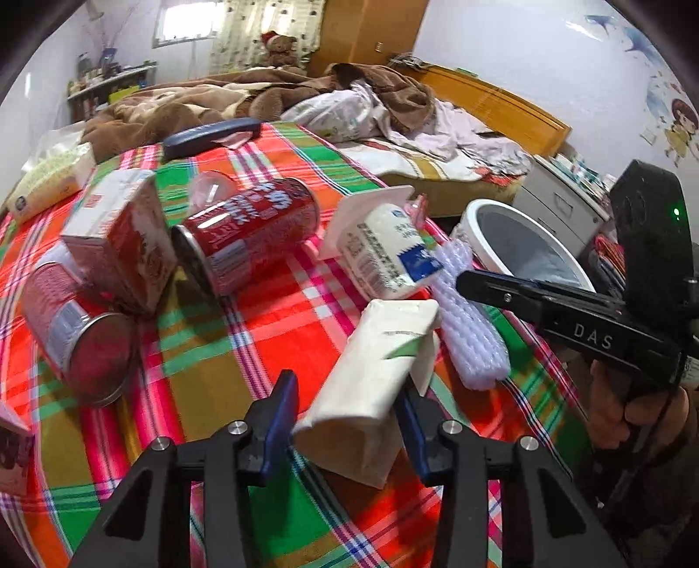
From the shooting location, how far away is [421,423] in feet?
0.26

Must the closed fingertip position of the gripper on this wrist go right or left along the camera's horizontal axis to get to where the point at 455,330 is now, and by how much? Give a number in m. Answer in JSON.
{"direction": "right", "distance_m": 0.063}

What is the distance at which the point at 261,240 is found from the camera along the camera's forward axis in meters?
0.14

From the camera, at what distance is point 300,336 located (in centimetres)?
14.5

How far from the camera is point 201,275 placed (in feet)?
0.41

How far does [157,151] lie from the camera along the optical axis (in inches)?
10.08

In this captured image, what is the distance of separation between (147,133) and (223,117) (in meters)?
0.18

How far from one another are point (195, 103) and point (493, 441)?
872 mm

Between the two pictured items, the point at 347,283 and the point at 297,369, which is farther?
the point at 347,283

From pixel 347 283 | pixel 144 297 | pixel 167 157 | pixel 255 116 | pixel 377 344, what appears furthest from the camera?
pixel 255 116

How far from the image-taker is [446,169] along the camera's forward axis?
74.4 centimetres

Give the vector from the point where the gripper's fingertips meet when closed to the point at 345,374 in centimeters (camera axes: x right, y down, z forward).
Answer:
(0.0, -1.2, -4.3)

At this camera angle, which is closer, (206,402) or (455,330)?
(206,402)

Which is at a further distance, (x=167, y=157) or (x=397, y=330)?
(x=167, y=157)

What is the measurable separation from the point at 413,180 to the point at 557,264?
45.5cm

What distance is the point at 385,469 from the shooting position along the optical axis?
0.316 feet

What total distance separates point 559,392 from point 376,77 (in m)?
1.05

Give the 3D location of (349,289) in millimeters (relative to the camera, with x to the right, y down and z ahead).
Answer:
(2, -11, 174)

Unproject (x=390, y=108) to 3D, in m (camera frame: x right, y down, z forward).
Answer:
(0.159, -0.713, 0.768)

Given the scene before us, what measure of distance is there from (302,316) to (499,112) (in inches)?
66.48

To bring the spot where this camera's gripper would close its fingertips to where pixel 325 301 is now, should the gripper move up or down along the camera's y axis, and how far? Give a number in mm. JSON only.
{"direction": "up", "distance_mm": 38}

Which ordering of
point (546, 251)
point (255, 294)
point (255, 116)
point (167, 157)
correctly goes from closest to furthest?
point (255, 294), point (167, 157), point (546, 251), point (255, 116)

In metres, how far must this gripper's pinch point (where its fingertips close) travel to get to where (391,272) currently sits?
0.06

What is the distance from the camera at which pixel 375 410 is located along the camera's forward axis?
0.247 ft

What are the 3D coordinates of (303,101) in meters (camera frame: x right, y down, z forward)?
(-0.109, -0.517, 0.527)

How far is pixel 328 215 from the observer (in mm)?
216

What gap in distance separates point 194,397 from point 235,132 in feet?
1.10
